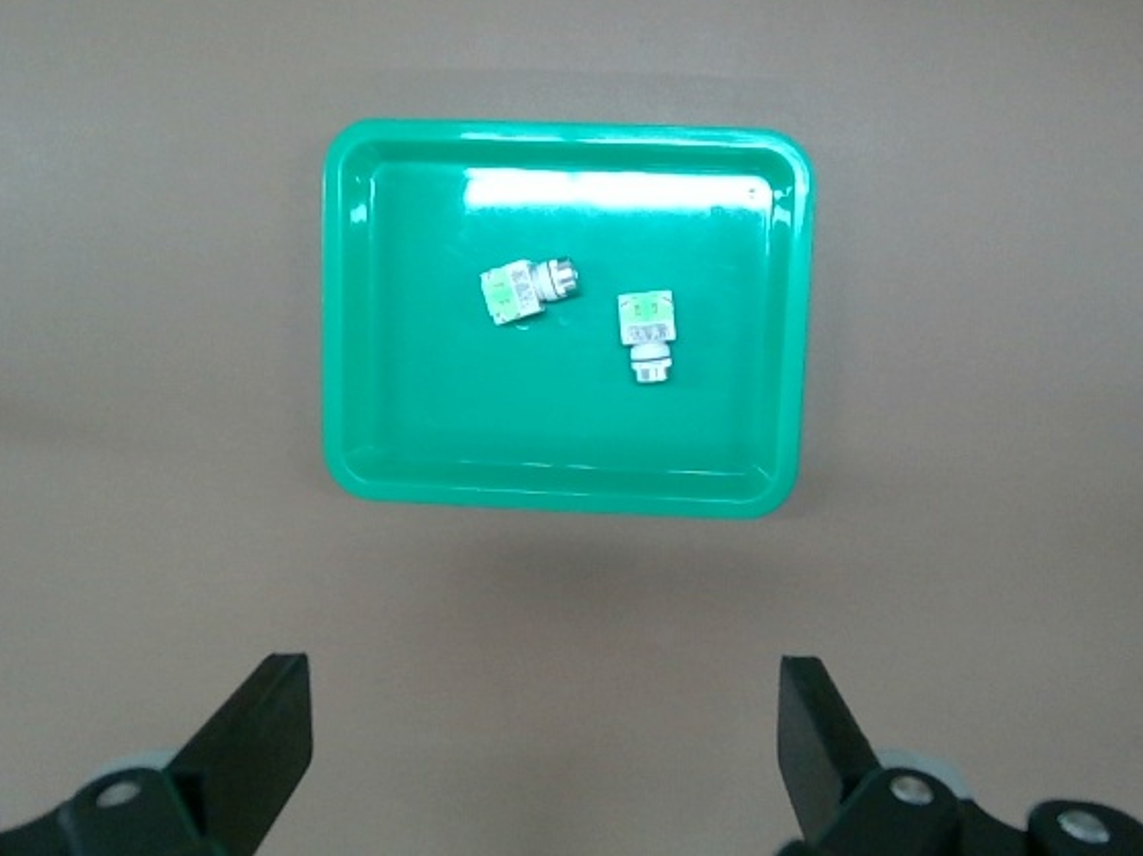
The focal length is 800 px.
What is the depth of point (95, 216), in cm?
58.1
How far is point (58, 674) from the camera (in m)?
0.620
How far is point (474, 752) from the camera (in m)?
0.609
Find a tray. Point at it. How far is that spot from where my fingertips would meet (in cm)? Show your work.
Where the fingertips would meet: at (548, 673), depth: about 16.4 cm
Tray: at (427, 426), depth: about 58.5 cm
Forward = object depth - fingertip depth = 58.5 - 16.4 = 42.1 cm
Right of the fingertips: about -11.6 cm
Down from the fingertips: about -2.3 cm
Distance = sqrt(forward^2 + right^2 + down^2) = sqrt(42.1^2 + (-11.6)^2 + (-2.3)^2) = 43.7 cm
